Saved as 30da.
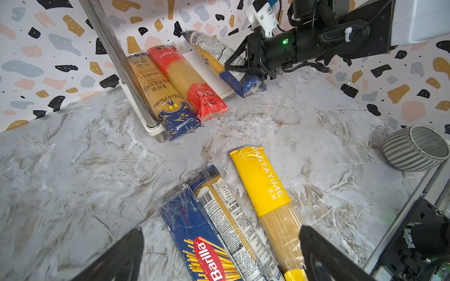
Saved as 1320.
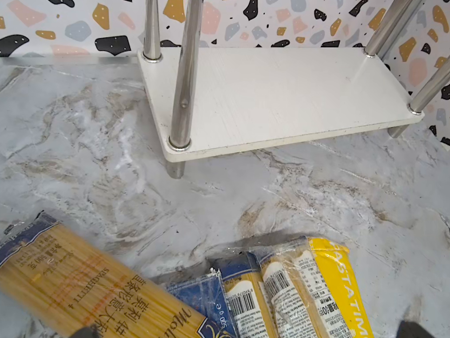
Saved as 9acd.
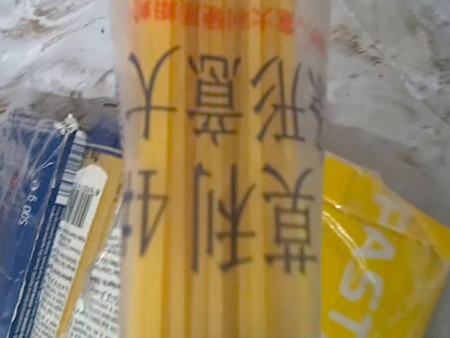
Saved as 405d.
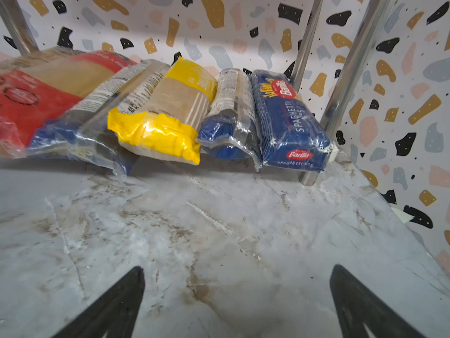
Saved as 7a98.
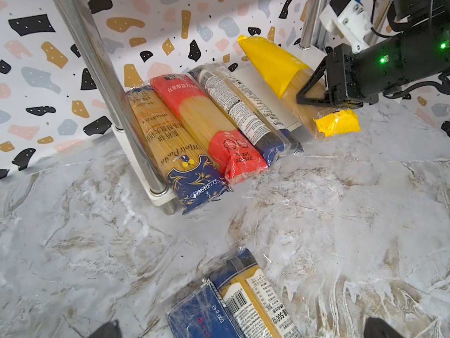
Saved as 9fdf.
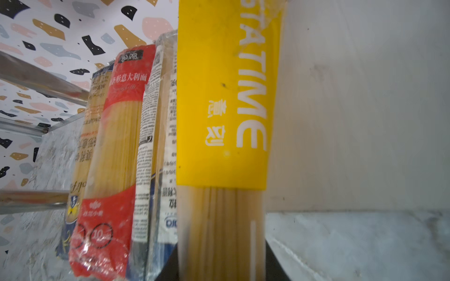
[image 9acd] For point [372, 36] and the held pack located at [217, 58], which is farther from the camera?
Point [372, 36] is more distant.

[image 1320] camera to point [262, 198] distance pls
That's 17.5 in.

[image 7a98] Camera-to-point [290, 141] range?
15.8 in.

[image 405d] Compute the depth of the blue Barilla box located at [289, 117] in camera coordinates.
About 8.1 in.

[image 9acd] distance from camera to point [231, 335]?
It's 2.6 in away.

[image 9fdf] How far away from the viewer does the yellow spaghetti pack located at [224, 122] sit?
Approximately 2.9 in.

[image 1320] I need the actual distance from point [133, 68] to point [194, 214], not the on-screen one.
About 11.2 in, straight-line.

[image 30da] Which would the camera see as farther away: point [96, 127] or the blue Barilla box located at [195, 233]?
point [96, 127]

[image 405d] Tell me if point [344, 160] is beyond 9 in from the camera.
yes

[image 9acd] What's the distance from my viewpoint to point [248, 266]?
2.6 in or so.

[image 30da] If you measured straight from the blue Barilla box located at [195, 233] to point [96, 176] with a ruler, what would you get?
10.5 in or so.

